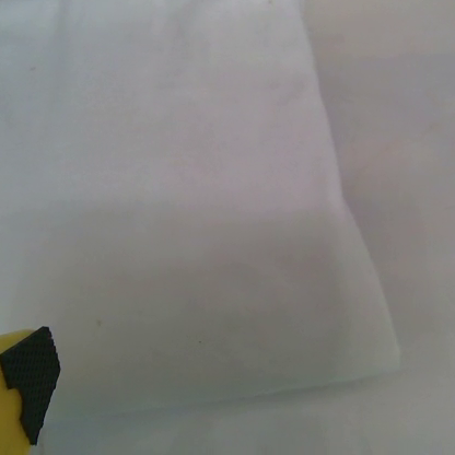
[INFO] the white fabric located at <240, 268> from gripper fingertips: 3 in.
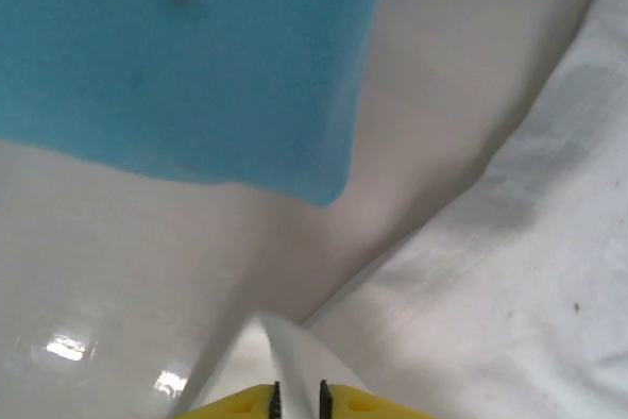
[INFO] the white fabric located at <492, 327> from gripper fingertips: 4 in.
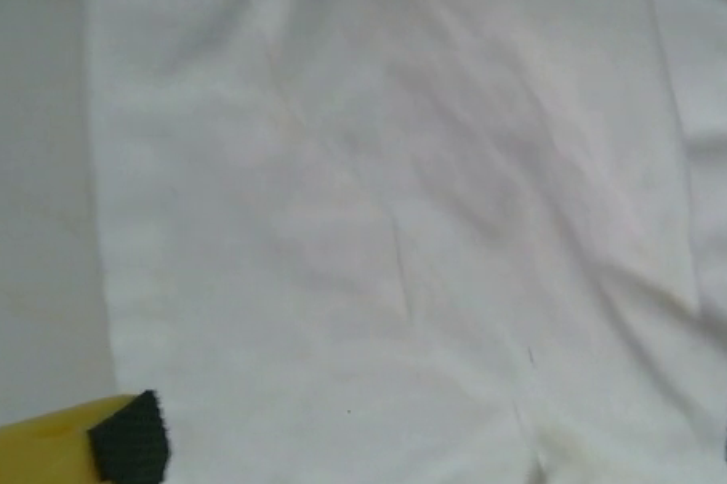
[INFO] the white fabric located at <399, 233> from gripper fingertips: 6 in.
